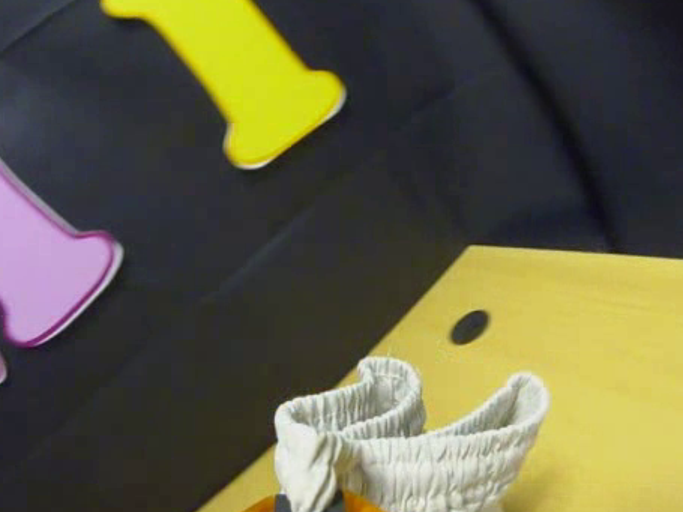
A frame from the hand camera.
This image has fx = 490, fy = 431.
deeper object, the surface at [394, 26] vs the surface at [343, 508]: surface at [394, 26]
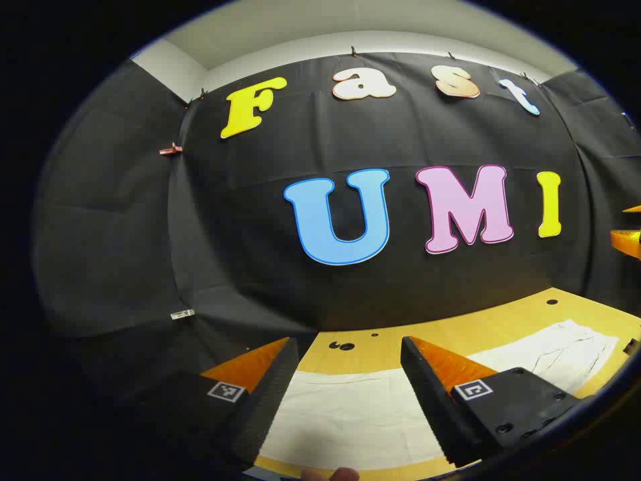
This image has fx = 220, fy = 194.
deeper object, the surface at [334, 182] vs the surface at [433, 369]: surface at [334, 182]
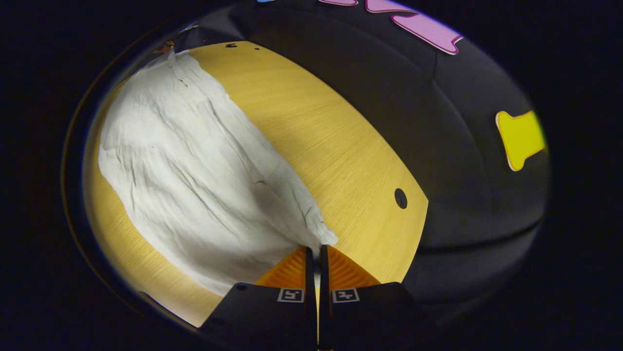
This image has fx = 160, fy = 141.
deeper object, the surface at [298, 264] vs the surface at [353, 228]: surface at [353, 228]
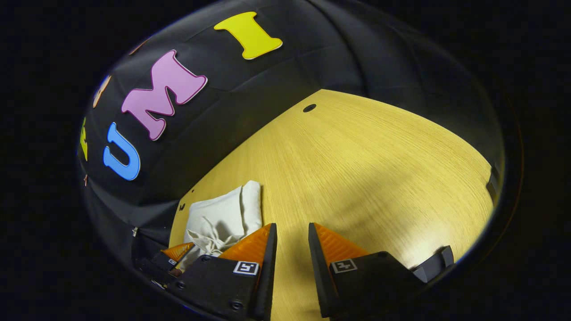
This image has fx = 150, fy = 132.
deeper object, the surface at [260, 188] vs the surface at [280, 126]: surface at [280, 126]
